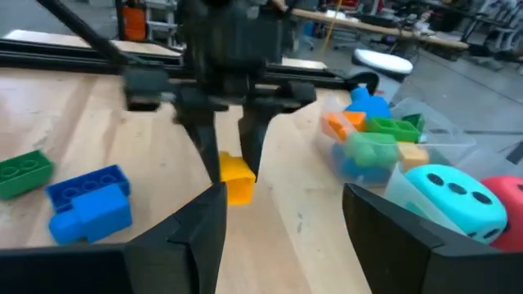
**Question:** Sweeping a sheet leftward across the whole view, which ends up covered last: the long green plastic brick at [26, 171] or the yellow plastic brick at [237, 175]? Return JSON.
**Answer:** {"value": "the long green plastic brick"}

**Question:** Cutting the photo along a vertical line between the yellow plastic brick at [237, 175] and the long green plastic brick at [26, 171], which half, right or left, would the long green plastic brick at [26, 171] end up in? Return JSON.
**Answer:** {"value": "left"}

